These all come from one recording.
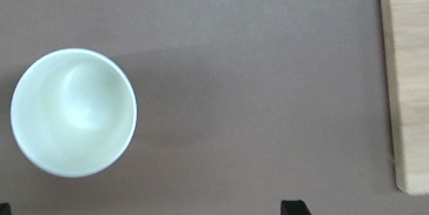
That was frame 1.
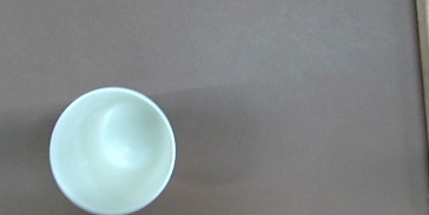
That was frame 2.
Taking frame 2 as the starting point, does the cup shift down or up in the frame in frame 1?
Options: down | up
up
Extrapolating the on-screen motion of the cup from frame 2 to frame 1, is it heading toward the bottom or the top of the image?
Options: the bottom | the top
the top
